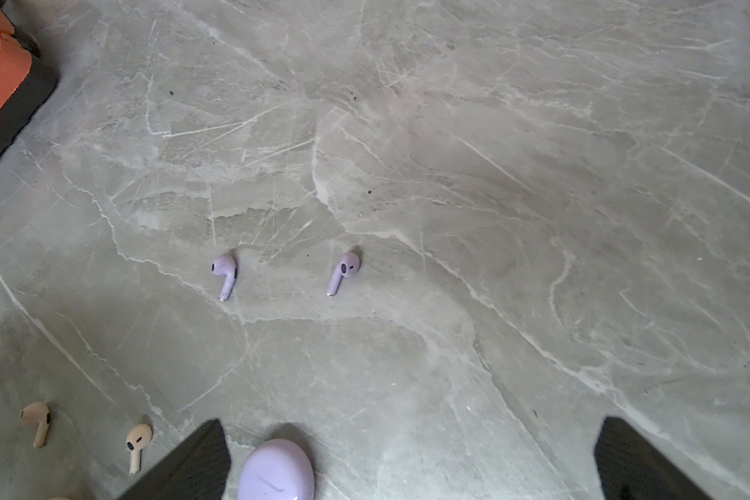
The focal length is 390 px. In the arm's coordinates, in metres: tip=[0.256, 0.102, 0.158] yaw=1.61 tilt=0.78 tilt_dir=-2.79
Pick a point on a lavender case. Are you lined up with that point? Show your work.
Lavender case: pixel (276, 487)
Where the gripper would land if lowered vertically: (478, 381)
Offset right in the picture ≈ -0.119 m
Offset up in the picture ≈ -0.058 m
Picture right, in the arm's axes = (cos(yaw), sin(yaw)) = (cos(1.61), sin(1.61)) = (-0.039, 0.999)
Picture up, in the arm's axes = (-sin(yaw), cos(yaw)) = (-0.999, -0.039)
Move = offset right × picture right + offset up × picture up = -0.119 × (-0.039, 0.999) + (-0.058) × (-0.999, -0.039) = (0.063, -0.117) m
New position = tip + move = (0.256, 0.102) + (0.063, -0.117) = (0.319, -0.015) m
Length of the move = √(0.063² + (-0.117)²) = 0.133 m
Lined up (within 0.02 m)? 0.133 ≥ 0.02, so no
